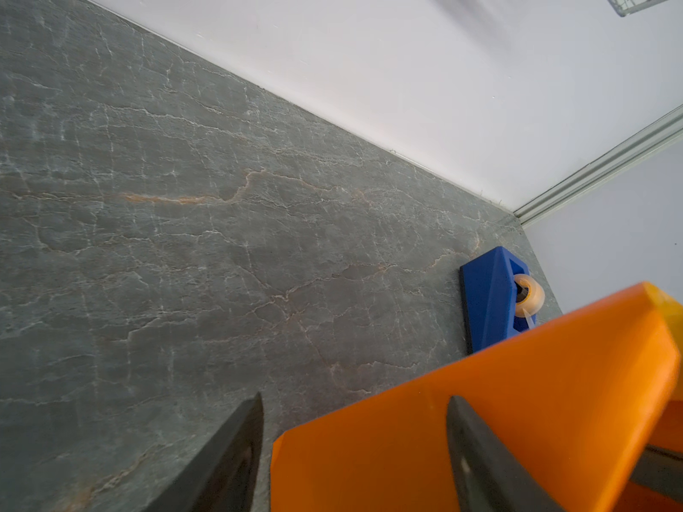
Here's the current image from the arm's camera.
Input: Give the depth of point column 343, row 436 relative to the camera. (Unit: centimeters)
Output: 13.8 cm or so.
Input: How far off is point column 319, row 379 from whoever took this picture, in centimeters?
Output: 22.9 cm, roughly.
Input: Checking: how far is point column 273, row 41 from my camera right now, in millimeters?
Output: I'd estimate 339 mm.
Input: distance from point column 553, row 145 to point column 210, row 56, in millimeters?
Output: They're about 597 mm apart.
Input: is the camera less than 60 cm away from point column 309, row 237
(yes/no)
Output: Yes
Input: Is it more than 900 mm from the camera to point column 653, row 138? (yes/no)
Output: No
